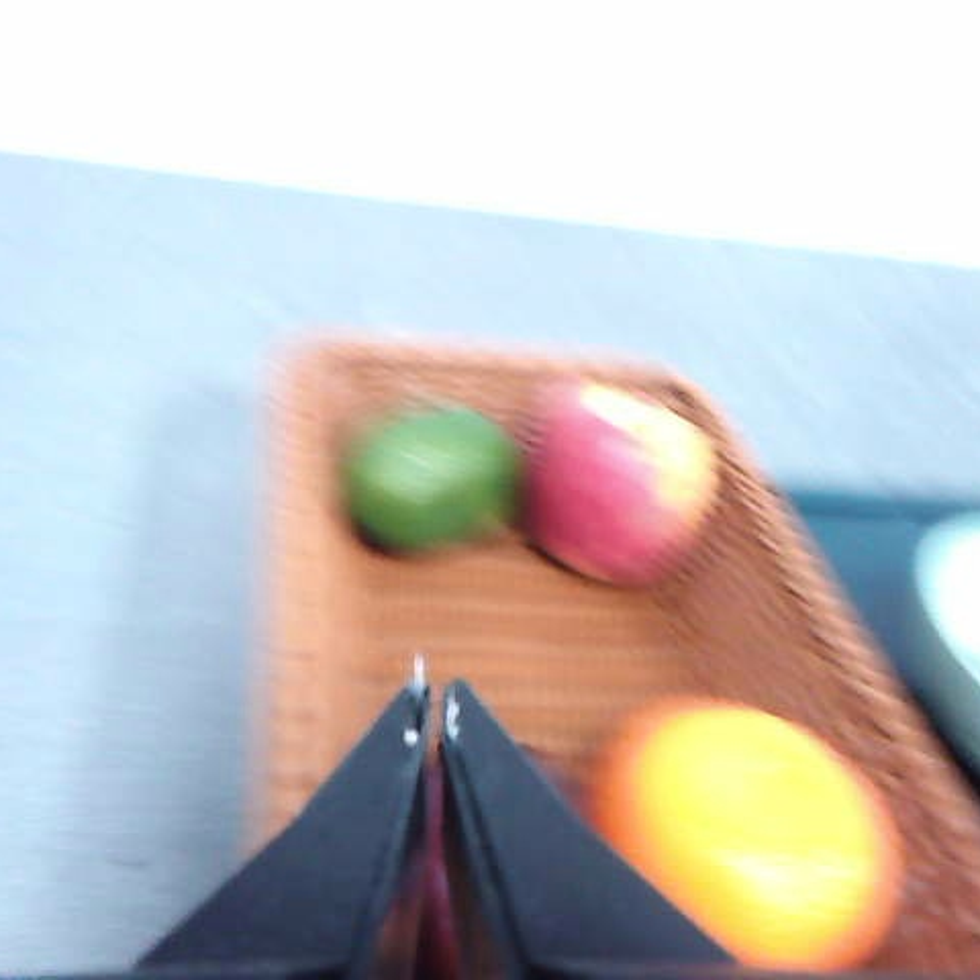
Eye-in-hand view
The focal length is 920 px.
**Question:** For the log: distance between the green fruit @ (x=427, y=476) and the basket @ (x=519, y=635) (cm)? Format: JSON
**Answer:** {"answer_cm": 7.2}

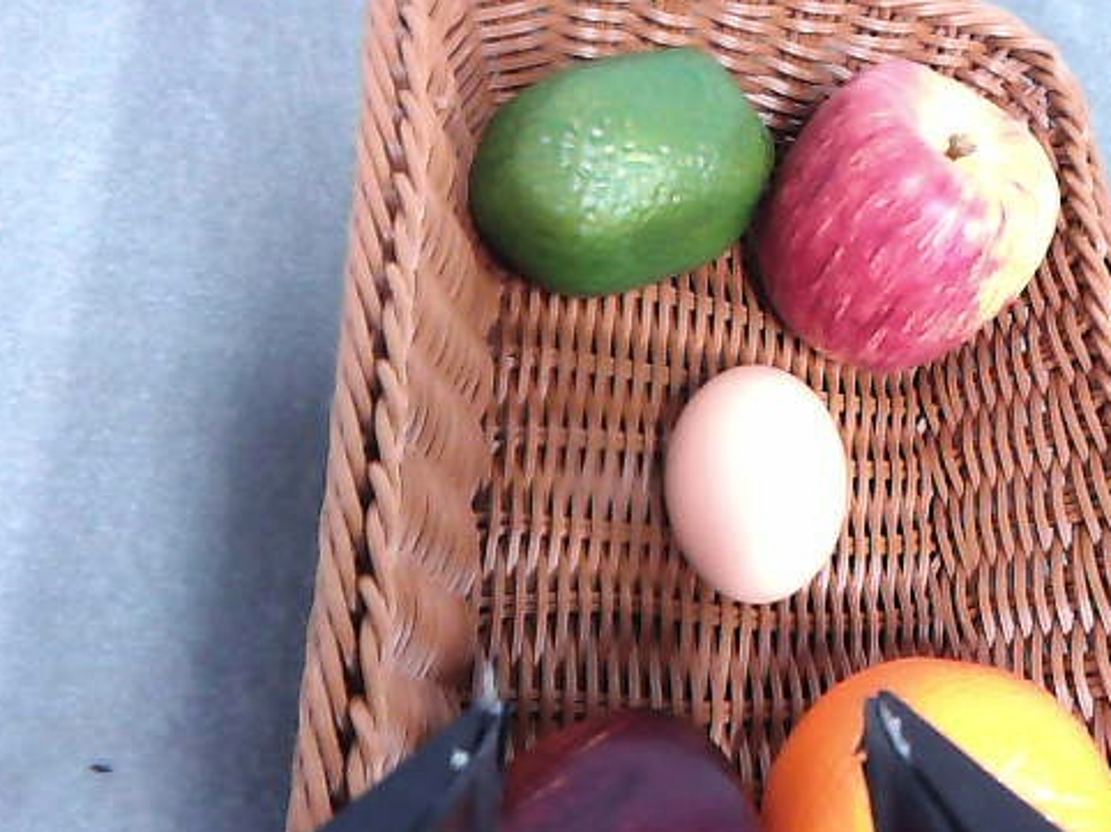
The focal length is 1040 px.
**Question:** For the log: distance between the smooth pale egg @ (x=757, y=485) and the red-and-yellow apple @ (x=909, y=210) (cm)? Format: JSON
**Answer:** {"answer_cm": 7.4}

